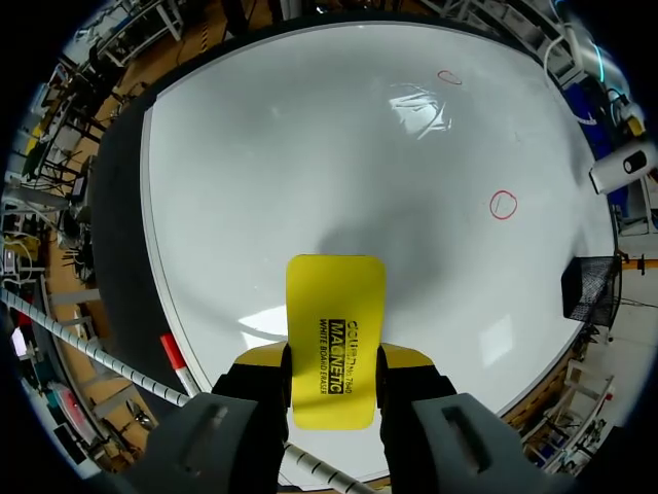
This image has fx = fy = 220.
> Tell me: the spot at pixel (x=228, y=238) or the spot at pixel (x=291, y=326), which is nearer the camera? Tell me briefly.
The spot at pixel (x=291, y=326) is closer to the camera.
> What's the range from the camera to the spot at pixel (x=397, y=300)? Tell me briefly.
Somewhere near 16.4 cm.
> What depth does the camera see the spot at pixel (x=206, y=311) at? Tell me briefly.
Estimated at 16.1 cm.
